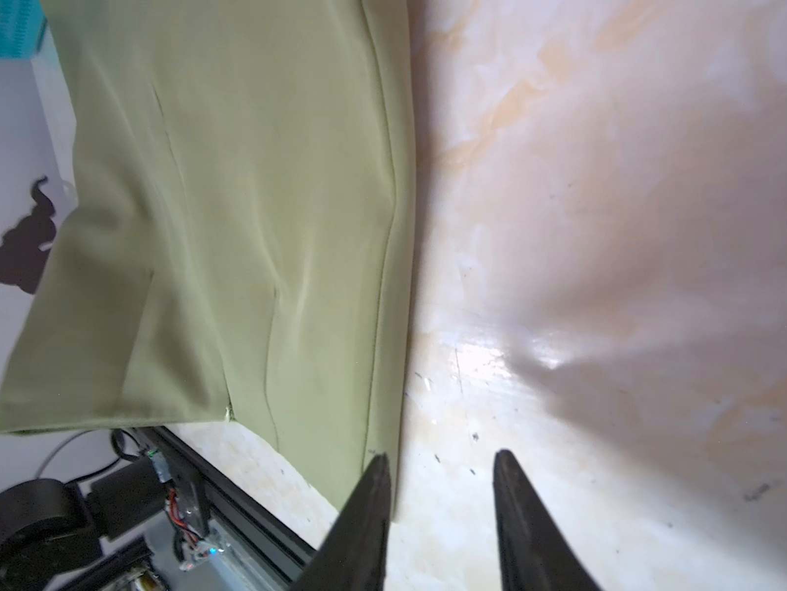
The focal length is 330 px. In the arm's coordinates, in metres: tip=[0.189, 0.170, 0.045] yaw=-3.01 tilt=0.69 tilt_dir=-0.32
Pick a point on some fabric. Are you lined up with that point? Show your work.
Fabric: pixel (223, 296)
Where the gripper would land, going straight down: (494, 413)
Offset right in the image ≈ -0.178 m
Offset up in the image ≈ 0.021 m
Image right, in the arm's axes = (cos(yaw), sin(yaw)) = (cos(-3.01), sin(-3.01)) = (-0.991, -0.131)
Image up, in the arm's axes = (-sin(yaw), cos(yaw)) = (0.131, -0.991)
Move = offset right × image right + offset up × image up = -0.178 × (-0.991, -0.131) + 0.021 × (0.131, -0.991) = (0.179, 0.003) m
Goal = tip + move = (0.189, 0.170) + (0.179, 0.003) = (0.368, 0.173) m
Length of the move = √(0.179² + 0.003²) = 0.179 m
Lined up (within 0.02 m)? 0.179 ≥ 0.02, so no
